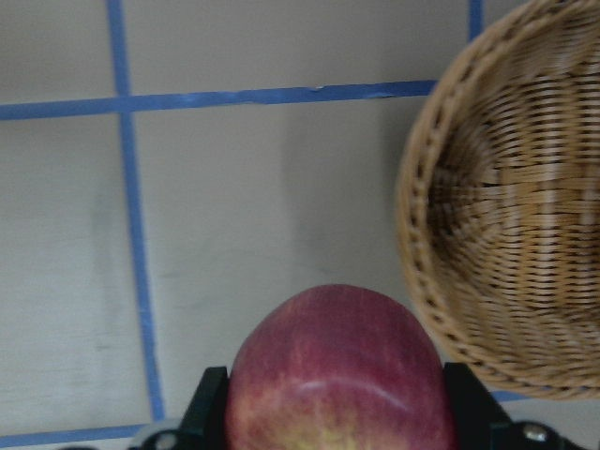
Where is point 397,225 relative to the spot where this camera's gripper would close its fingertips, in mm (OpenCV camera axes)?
(43, -57, 87)

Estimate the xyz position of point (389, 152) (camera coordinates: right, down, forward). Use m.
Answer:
(0.061, -0.051, 0.303)

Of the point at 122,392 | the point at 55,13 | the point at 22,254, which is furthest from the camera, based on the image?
the point at 122,392

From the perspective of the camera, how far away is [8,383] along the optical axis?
0.32 metres

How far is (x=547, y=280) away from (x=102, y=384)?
33.4 cm

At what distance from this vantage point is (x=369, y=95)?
29.5 centimetres

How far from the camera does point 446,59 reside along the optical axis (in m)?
0.29

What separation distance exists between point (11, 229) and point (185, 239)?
4.60 inches

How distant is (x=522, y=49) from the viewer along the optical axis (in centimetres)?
26.1

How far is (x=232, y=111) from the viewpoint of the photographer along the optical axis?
0.29m

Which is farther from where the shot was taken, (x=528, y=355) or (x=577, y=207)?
(x=577, y=207)

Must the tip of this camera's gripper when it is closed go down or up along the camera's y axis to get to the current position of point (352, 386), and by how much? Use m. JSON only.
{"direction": "up", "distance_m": 0.018}

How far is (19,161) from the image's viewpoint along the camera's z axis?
0.29m

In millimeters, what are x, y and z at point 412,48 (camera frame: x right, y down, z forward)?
(74, -118, 292)

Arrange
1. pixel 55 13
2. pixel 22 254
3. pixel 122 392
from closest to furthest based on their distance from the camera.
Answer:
pixel 55 13 < pixel 22 254 < pixel 122 392

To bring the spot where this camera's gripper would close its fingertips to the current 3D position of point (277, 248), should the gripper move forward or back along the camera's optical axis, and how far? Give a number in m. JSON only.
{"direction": "forward", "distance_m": 0.151}

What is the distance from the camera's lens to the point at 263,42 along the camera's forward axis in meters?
0.28

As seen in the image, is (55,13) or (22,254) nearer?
(55,13)

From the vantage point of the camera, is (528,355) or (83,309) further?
(83,309)

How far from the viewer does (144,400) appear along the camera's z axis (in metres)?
0.33

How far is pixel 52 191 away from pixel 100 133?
5.2 cm

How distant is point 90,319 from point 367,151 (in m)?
0.23

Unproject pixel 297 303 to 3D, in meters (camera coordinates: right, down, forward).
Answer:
(-0.001, 0.026, 0.143)

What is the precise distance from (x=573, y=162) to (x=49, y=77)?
0.36 m

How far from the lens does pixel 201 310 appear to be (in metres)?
0.32

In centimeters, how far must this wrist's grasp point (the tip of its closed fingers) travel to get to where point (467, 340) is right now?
12.6

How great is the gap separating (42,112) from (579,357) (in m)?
0.39
